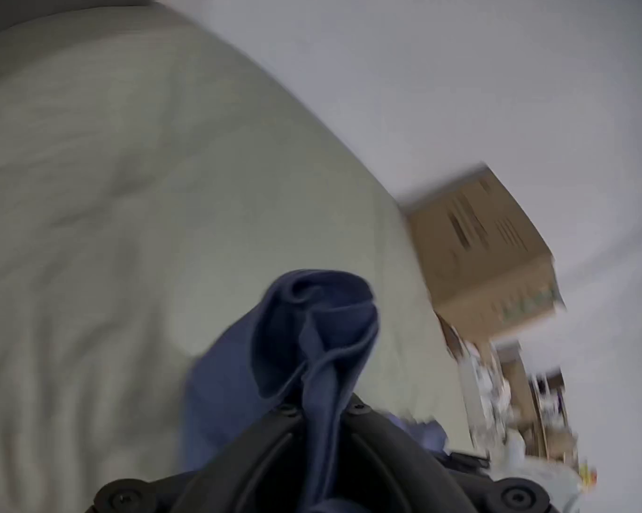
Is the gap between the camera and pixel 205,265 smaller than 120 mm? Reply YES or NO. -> NO
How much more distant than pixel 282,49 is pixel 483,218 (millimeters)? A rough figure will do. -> 183 mm
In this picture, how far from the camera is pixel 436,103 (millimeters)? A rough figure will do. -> 914 mm
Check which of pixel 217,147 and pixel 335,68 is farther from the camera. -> pixel 335,68
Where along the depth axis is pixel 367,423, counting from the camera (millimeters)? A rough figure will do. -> 76 mm
